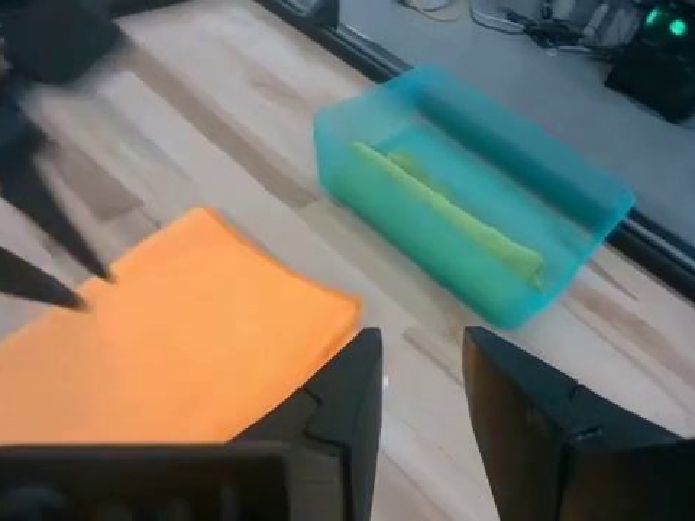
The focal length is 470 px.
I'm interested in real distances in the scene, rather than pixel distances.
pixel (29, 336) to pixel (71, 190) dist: 14 centimeters
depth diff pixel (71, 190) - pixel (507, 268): 6 centimeters
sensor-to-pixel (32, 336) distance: 33 centimeters
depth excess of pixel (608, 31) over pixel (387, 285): 225 centimeters
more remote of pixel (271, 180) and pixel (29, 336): pixel (271, 180)
